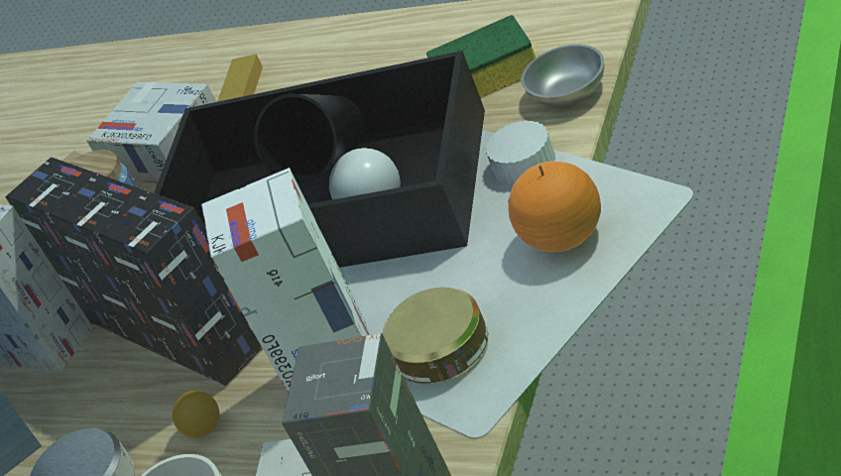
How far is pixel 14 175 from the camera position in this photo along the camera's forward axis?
1689 millimetres

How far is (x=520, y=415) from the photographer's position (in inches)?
46.59

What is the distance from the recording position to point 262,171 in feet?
5.006

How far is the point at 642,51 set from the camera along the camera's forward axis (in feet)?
9.800

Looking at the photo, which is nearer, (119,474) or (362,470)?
(362,470)

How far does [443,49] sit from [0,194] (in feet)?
1.762

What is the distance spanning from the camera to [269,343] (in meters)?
1.185

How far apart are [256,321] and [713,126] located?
1.730m

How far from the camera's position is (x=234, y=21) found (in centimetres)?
362.6

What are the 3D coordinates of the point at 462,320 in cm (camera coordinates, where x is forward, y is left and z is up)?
(121.4, -3.5, -6.8)

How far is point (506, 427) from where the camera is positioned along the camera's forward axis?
1162 millimetres

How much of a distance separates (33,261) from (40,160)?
36.6 cm

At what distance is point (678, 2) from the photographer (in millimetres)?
3071

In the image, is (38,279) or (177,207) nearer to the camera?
(177,207)

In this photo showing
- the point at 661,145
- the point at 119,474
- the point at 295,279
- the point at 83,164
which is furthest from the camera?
the point at 661,145

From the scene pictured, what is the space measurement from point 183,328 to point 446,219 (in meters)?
0.249

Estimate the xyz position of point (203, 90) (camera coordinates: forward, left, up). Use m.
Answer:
(1.583, 0.231, 0.157)
